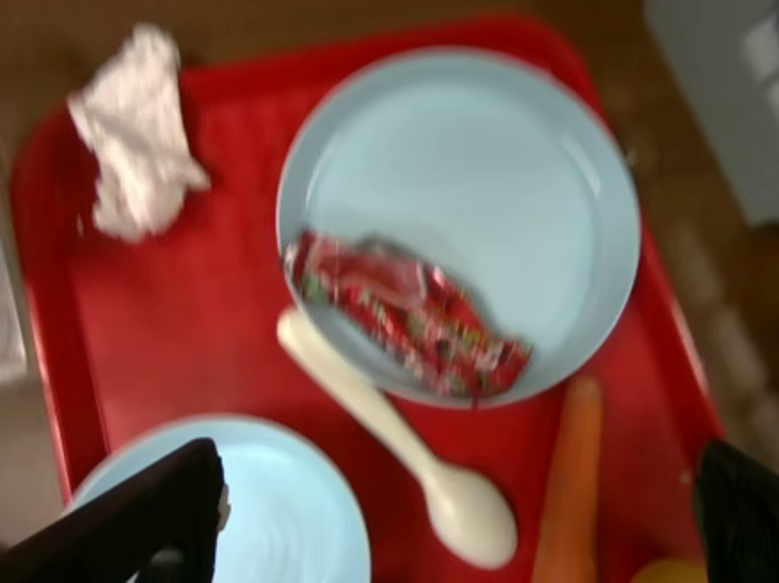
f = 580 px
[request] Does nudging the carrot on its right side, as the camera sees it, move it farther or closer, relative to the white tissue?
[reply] closer
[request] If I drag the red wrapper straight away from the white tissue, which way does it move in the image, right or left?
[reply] right
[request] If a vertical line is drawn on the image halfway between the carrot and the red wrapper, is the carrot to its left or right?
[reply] right
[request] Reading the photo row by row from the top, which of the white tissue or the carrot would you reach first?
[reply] the white tissue
